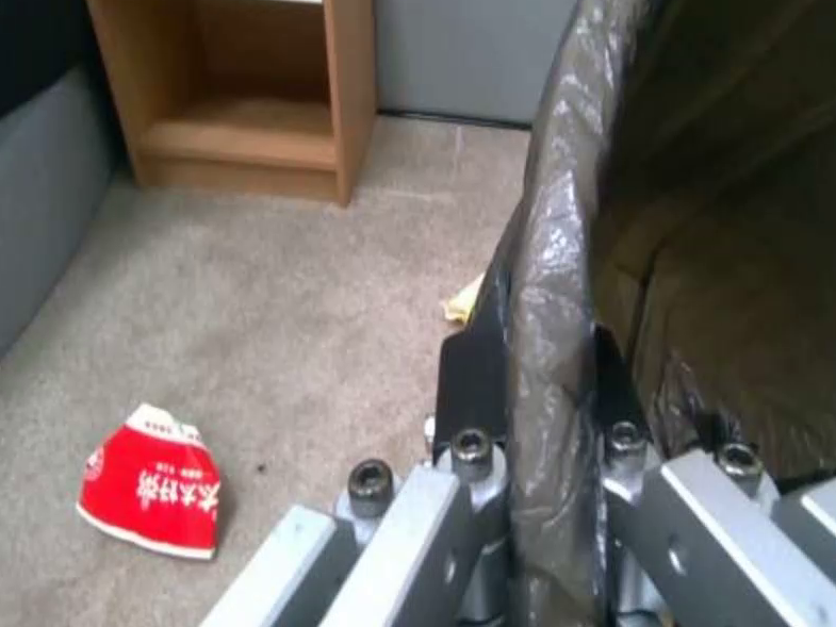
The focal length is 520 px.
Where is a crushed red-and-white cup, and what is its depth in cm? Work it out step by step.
Pixel: (150, 490)
Edge pixels: (90, 456), (219, 502)
Apparent span = sqrt((219 - 90)**2 + (502 - 456)**2) = 137 px
Real span ~ 14.9 cm
Depth = focal length * real span / apparent span = 520 * 14.9 / 137 = 56.6 cm
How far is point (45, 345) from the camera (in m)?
0.72
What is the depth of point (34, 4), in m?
0.73
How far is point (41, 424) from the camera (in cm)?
64.4
